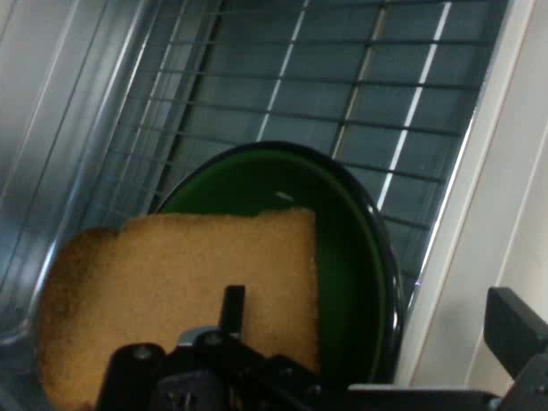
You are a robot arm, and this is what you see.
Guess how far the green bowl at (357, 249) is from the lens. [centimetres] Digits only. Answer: 23.8
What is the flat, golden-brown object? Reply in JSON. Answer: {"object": "slice of bread"}
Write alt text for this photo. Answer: A slice of bread overlaps a dark-rimmed green dish on a wire rack, with black gripper parts in the foreground.
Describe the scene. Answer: A slice of bread lies partly over a round green dish with a dark rim. Beneath them is a dark wire rack inside a metal-sided enclosure. Black parts of a gripper show along the bottom and right edges.
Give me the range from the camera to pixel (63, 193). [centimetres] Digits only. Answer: 44.9
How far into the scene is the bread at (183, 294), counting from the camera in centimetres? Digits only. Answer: 26.3
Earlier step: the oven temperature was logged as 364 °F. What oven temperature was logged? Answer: 364 °F
